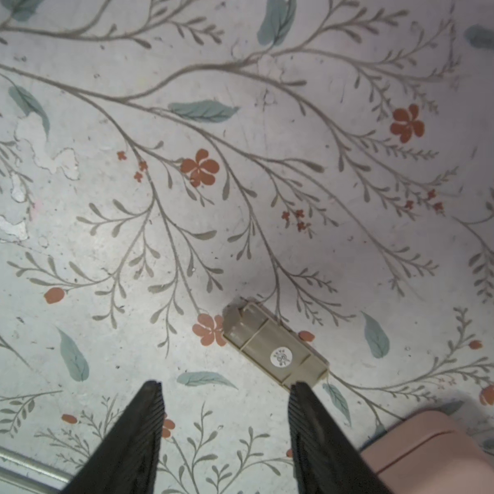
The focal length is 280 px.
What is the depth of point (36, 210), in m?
0.12
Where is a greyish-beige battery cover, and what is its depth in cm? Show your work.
Location: (271, 345)
Edges: (227, 308), (316, 383)
Apparent size = √((316 - 227)² + (383 - 308)²) = 116 px
True size ≈ 6.1 cm
Depth = focal length · true size / apparent size = 280 · 6.1 / 116 = 14.7 cm
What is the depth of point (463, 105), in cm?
11.3
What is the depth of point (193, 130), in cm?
11.6
